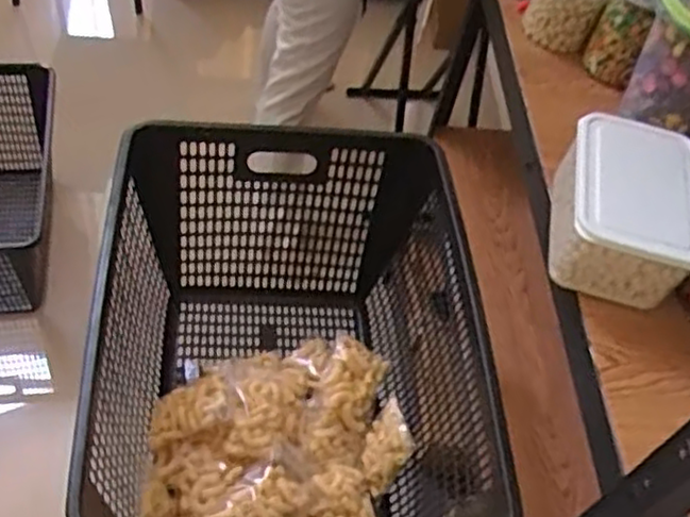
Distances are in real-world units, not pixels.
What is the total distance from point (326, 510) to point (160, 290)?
41.0cm

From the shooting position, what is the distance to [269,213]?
3.660ft

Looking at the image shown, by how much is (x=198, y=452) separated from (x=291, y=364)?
0.200 m

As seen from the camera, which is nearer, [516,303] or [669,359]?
[669,359]

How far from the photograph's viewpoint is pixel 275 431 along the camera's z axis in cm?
97.1

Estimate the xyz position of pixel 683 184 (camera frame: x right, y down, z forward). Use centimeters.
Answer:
(33.2, -7.2, 78.2)

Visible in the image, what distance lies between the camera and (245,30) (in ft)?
8.780

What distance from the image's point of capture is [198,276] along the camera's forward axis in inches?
46.31

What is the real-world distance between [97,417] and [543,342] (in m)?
0.745

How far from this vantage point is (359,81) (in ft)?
7.257

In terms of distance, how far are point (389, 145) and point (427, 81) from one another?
119.2 cm

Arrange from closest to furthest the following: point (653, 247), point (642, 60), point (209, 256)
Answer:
point (653, 247) < point (642, 60) < point (209, 256)

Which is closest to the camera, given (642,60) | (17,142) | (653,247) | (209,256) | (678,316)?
(653,247)

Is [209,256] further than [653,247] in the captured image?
Yes

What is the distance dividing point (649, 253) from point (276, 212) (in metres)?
0.539

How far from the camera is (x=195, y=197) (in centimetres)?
107.3

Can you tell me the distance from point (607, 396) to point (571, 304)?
0.360ft

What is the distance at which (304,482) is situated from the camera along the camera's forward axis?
0.973 metres

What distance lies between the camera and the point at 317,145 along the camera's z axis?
103.5 cm

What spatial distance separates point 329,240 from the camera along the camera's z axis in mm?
1155

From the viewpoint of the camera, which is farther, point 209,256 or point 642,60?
point 209,256

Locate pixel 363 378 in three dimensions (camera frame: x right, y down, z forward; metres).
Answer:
(0.023, 0.167, 1.042)

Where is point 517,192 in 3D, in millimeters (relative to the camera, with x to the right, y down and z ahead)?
(299, -115, 1360)
